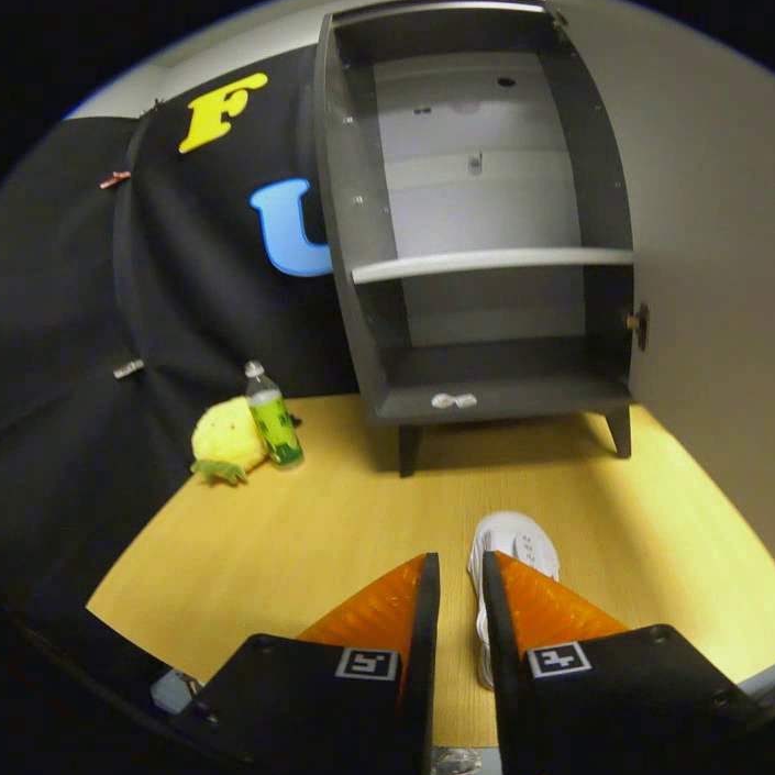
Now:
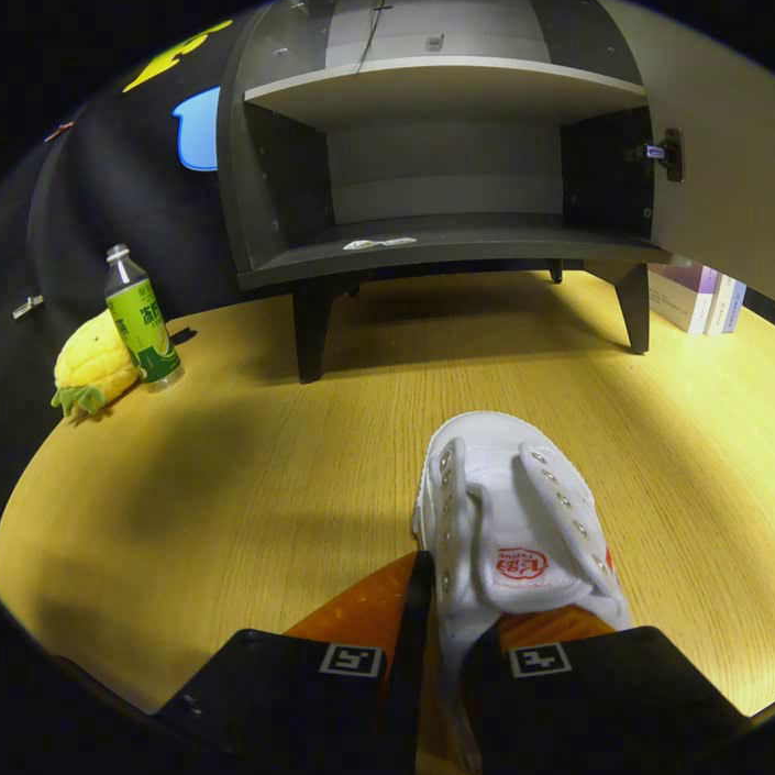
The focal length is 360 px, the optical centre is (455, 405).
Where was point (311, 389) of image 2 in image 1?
[407, 483]
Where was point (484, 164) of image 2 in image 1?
[524, 299]
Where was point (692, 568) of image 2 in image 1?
[616, 596]
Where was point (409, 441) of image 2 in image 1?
[468, 523]
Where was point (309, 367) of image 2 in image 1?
[407, 469]
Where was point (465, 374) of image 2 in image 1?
[506, 477]
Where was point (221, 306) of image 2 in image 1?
[315, 395]
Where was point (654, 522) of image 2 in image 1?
[599, 570]
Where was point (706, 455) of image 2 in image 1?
[648, 533]
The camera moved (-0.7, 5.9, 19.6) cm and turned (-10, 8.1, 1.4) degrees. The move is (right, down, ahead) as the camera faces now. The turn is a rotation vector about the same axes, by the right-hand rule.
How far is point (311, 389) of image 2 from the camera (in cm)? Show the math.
Same point in image 1: (407, 483)
Lens distortion: too large to triangulate
Estimated depth ≈ 30.3 cm
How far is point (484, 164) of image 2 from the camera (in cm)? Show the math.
Same point in image 1: (524, 299)
Lens distortion: too large to triangulate
Estimated depth ≈ 40.2 cm
